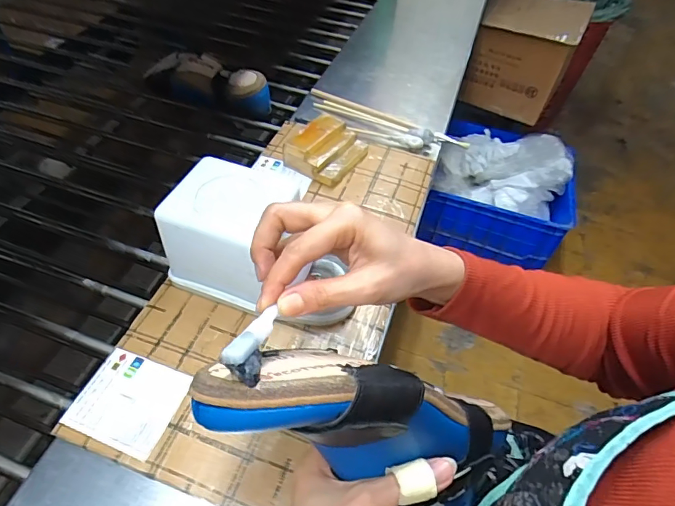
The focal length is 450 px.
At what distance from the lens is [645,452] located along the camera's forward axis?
0.666 ft

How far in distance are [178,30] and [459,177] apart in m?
0.910

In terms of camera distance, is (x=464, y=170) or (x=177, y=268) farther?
(x=464, y=170)

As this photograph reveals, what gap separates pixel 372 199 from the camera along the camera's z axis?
579 mm

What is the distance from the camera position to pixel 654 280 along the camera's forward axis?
5.424 feet

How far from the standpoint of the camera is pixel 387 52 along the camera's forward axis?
0.901 meters

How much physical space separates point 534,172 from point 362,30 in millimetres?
766

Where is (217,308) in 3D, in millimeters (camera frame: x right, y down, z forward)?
(-123, 56, 452)

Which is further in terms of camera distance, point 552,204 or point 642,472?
point 552,204

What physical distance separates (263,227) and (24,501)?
0.950 ft

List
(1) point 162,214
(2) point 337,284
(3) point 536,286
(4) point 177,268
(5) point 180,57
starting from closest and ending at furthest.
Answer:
(2) point 337,284 < (3) point 536,286 < (1) point 162,214 < (4) point 177,268 < (5) point 180,57

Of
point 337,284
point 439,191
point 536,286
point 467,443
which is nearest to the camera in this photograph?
point 337,284

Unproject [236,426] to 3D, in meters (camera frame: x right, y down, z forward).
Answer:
(-0.052, 0.088, 0.225)

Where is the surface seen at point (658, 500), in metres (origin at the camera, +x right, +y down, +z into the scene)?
(0.128, 0.099, 0.184)

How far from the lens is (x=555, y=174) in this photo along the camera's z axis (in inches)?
56.55

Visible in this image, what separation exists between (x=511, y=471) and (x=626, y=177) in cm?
217.0

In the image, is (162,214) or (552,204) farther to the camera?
(552,204)

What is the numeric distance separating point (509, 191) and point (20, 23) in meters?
1.351

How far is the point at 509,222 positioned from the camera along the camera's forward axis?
1.360m

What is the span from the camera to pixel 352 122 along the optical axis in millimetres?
702

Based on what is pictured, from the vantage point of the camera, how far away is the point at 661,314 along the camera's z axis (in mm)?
311

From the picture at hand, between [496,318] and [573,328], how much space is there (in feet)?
0.232

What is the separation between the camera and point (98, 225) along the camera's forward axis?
946mm
